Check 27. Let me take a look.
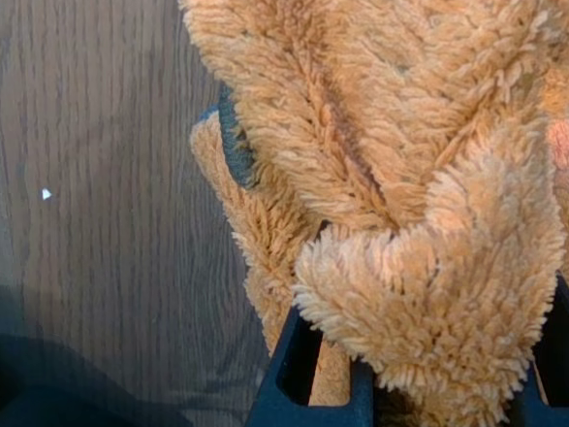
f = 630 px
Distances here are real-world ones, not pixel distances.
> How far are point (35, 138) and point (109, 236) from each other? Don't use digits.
Eight centimetres
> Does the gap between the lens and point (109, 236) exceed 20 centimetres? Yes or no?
Yes
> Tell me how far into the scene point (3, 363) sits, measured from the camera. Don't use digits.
Forty-nine centimetres
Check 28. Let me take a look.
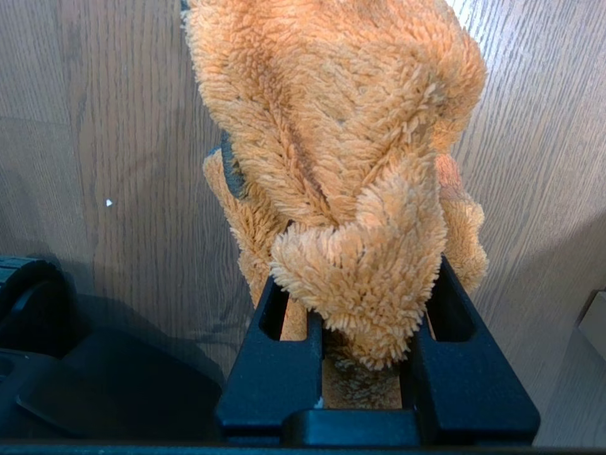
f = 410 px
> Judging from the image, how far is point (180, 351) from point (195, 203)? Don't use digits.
Nineteen centimetres
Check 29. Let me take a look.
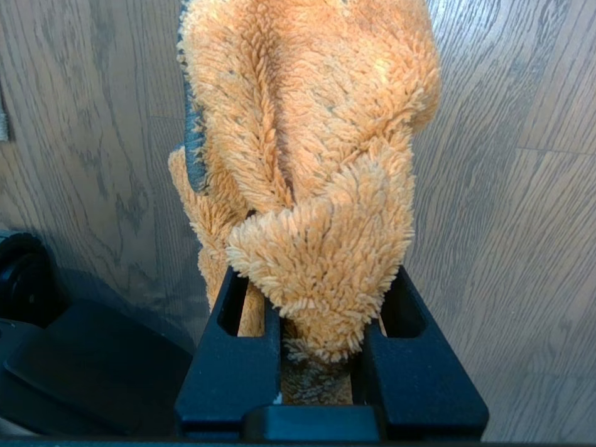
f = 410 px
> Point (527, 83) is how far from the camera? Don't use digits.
Thirty-five centimetres
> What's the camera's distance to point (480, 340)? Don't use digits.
Forty-seven centimetres
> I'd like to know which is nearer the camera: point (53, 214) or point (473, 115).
Point (473, 115)
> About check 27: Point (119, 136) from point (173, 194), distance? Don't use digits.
Five centimetres
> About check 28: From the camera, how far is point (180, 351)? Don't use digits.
Forty-nine centimetres
